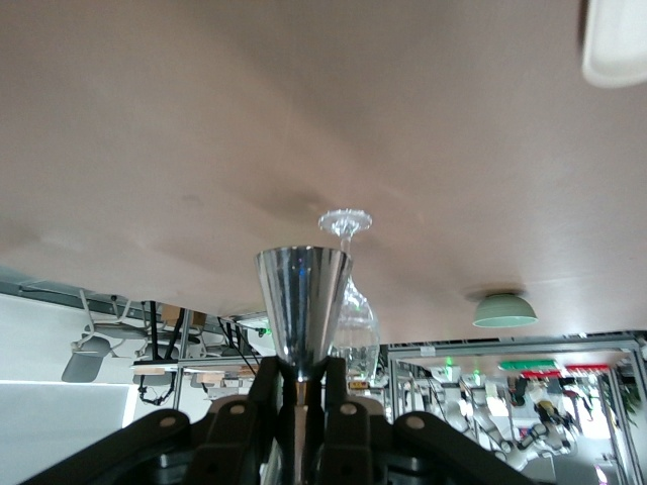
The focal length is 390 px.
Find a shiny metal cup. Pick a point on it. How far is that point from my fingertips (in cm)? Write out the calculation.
Where the fingertips would meet: pixel (302, 394), depth ≈ 16.4 cm
Shiny metal cup: pixel (302, 303), depth ≈ 14.2 cm
Ahead = object depth − fingertip depth = 14.2 − 16.4 = -2.2 cm
Right of the fingertips ≈ 0.2 cm
Down from the fingertips ≈ -4.2 cm
Straight-line distance = √(ahead² + right² + down²) = √((-2.2)² + 0.2² + (-4.2)²) = 4.7 cm
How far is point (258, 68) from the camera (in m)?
0.271
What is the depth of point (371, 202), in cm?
45.8
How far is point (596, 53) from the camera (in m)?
0.253
